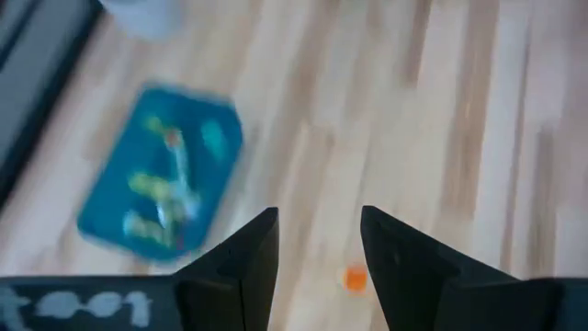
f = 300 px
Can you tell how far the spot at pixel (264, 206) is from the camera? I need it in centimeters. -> 37 centimeters
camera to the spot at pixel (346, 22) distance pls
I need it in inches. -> 17 inches
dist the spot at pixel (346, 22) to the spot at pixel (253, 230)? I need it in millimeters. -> 432 millimeters
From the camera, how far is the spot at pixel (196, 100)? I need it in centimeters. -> 35 centimeters
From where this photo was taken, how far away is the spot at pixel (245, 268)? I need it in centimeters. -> 6 centimeters
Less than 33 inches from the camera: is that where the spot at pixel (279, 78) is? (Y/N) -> Y
